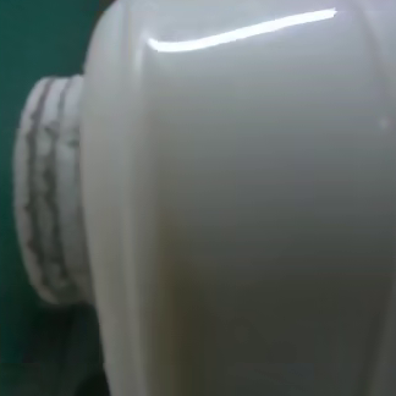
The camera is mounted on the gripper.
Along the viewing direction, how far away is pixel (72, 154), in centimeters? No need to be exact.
5

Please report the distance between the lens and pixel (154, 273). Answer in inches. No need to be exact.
2

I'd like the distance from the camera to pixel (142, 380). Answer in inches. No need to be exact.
2

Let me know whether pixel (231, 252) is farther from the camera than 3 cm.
yes

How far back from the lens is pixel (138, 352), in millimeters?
52

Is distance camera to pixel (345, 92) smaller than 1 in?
no

